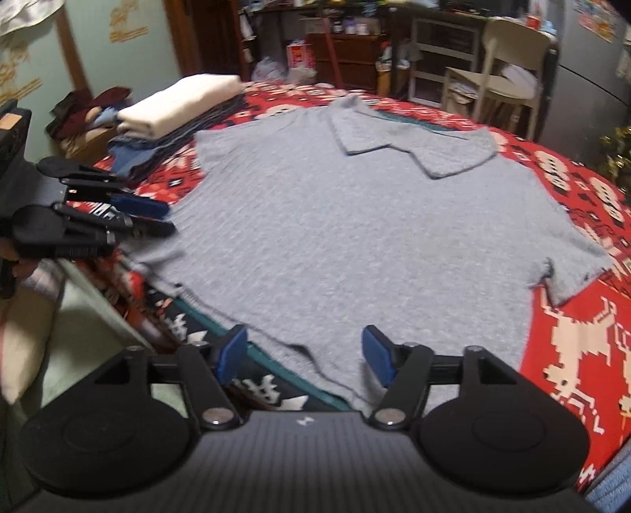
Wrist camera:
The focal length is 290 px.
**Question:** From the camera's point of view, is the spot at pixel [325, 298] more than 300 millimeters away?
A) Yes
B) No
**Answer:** B

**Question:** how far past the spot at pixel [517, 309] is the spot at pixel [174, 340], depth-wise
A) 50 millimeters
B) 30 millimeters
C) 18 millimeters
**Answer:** A

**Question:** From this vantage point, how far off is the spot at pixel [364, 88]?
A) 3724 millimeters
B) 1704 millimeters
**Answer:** B

